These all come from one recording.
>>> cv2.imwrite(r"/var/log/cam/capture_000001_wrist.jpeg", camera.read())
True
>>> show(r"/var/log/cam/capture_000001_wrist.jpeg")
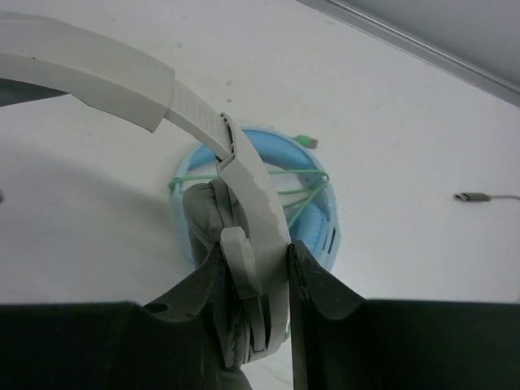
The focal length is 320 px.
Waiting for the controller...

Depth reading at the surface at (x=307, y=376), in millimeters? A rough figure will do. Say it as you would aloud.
seventy-two millimetres
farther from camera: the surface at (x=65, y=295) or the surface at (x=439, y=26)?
the surface at (x=439, y=26)
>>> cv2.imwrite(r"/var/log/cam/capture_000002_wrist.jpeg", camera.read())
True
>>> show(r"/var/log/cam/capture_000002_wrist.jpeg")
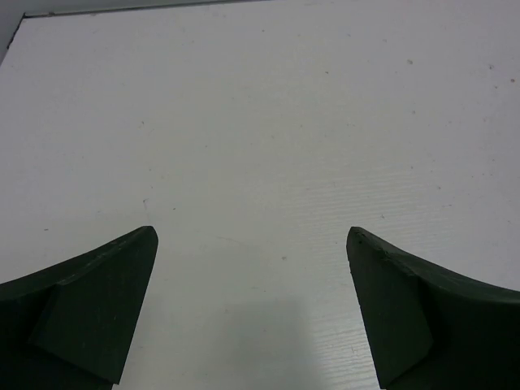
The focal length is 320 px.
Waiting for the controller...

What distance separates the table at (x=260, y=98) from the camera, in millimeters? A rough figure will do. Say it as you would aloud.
three hundred twenty-nine millimetres
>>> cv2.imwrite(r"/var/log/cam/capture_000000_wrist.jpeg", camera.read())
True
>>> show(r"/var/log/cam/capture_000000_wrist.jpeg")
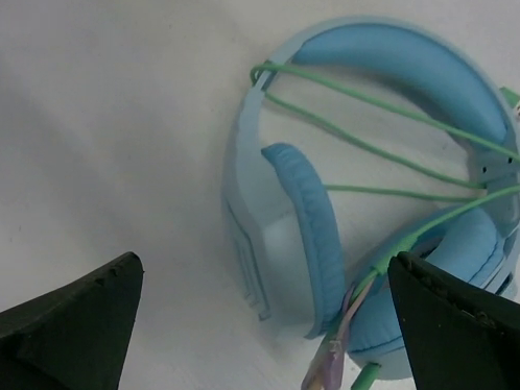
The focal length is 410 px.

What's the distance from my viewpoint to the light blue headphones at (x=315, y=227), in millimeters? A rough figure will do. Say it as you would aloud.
two hundred six millimetres
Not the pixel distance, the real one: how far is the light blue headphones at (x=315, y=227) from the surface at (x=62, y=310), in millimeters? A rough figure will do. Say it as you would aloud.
one hundred thirty-five millimetres
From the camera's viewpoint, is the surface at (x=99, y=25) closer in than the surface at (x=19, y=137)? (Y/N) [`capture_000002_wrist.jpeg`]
N
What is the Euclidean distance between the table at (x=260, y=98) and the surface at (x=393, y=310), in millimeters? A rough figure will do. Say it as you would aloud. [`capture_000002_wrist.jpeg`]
two hundred seventy-four millimetres
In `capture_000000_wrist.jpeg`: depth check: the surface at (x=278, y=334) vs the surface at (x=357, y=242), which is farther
the surface at (x=357, y=242)
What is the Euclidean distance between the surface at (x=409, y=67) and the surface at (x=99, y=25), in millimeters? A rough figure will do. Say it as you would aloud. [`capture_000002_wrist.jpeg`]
three hundred ninety-six millimetres
